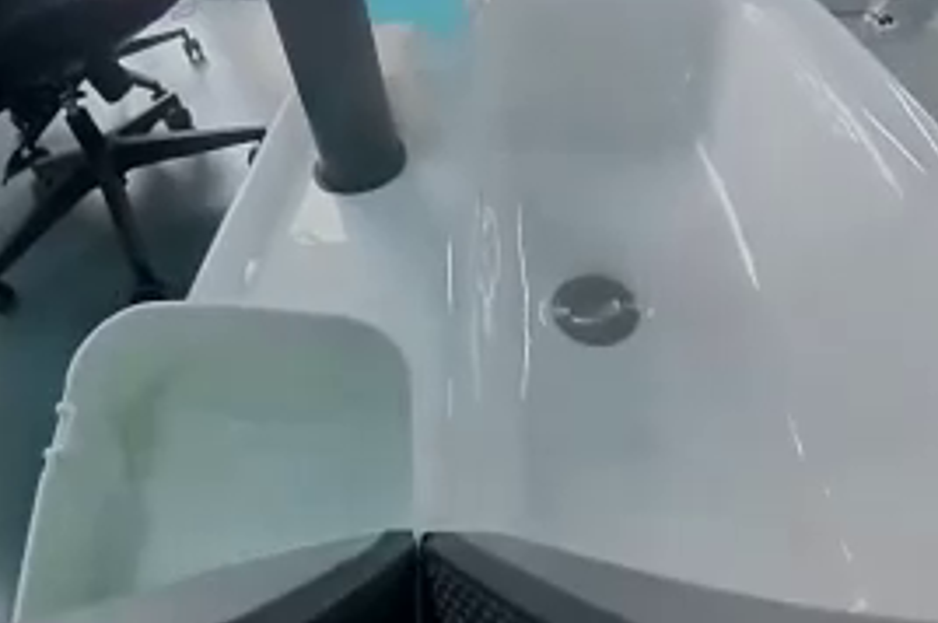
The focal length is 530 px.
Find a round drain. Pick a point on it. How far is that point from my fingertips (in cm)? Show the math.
Where the fingertips would meet: pixel (444, 518), depth ≈ 11.0 cm
Round drain: pixel (589, 306), depth ≈ 34.7 cm
Forward = object depth - fingertip depth = 34.7 - 11.0 = 23.7 cm
Right of the fingertips ≈ 11.5 cm
Down from the fingertips ≈ -3.2 cm
Distance = √(forward² + right² + down²) = √(23.7² + 11.5² + (-3.2)²) = 26.5 cm
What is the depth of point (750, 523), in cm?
24.3
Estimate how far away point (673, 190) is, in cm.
39.3
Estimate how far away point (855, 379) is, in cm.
23.9
